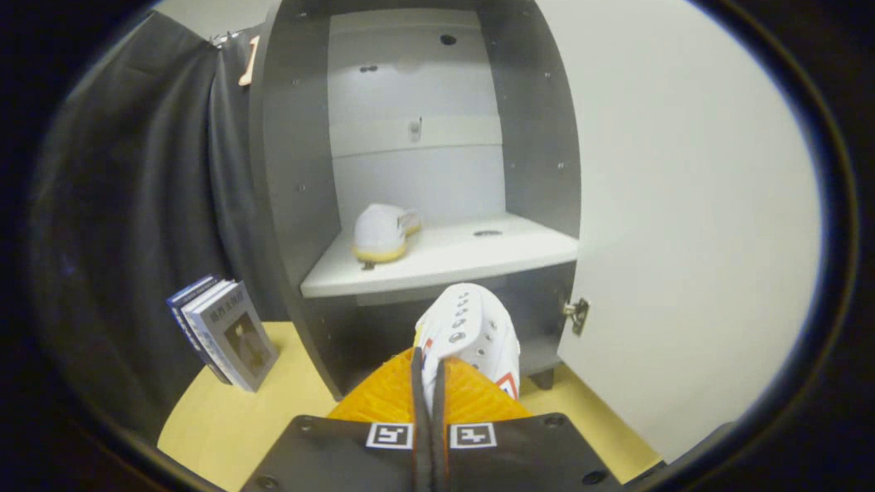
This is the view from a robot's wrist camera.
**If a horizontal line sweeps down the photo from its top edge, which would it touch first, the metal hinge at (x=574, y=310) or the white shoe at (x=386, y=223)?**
The white shoe.

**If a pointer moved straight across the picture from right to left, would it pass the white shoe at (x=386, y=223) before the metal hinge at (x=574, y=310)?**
No.

